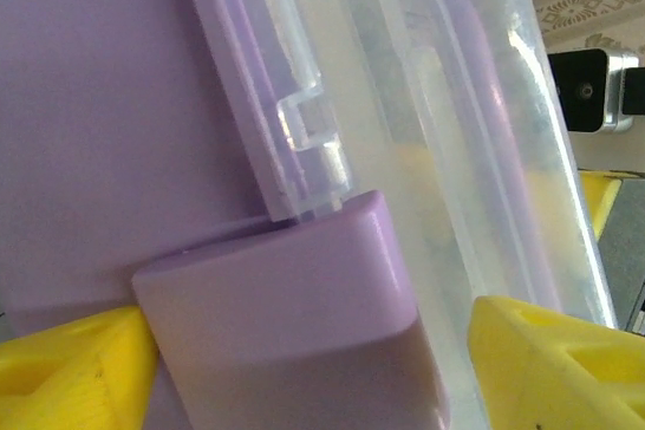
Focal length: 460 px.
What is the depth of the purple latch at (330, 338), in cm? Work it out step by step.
Physical size ~ 4.9 cm
Endpoints: (177, 388), (417, 311)
Size in the image = sqrt((417 - 177)**2 + (388 - 311)**2) = 252 px
Depth = focal length * physical size / size in the image = 460 * 4.9 / 252 = 8.9 cm
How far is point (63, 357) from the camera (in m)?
0.071
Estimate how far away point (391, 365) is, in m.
0.083
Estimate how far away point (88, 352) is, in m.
0.071
